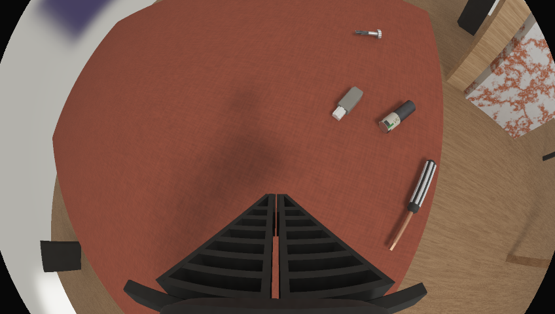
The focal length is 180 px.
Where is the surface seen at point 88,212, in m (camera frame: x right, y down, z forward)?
(-0.517, 0.151, 0.285)

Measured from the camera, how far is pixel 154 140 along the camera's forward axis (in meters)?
0.279

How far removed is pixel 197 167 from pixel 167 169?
6.3 centimetres

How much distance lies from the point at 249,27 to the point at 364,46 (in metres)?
0.234

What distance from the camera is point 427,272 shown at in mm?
643

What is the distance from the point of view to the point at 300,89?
0.250 metres

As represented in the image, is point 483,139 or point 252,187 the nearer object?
point 252,187

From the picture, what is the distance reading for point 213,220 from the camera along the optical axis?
0.224 meters

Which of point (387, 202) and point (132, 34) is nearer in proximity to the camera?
point (387, 202)

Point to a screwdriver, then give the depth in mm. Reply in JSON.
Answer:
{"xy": [416, 197], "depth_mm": 171}

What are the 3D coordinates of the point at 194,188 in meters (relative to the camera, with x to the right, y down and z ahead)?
(-0.120, 0.046, 0.240)

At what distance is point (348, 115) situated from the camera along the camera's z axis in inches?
8.94

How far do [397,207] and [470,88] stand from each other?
60.76 inches

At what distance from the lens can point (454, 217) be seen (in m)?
0.683

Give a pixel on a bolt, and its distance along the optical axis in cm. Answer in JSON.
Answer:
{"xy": [370, 33], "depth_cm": 24.5}

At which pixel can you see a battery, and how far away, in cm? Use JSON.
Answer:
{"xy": [396, 116], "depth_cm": 19.6}

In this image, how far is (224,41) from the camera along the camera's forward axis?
0.312m

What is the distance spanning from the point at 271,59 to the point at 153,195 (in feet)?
0.989

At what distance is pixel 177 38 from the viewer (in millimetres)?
360

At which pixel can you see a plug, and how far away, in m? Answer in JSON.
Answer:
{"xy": [347, 103], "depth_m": 0.218}

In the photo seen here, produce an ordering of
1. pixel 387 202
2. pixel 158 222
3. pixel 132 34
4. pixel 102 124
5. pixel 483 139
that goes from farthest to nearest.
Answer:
pixel 483 139
pixel 132 34
pixel 102 124
pixel 158 222
pixel 387 202
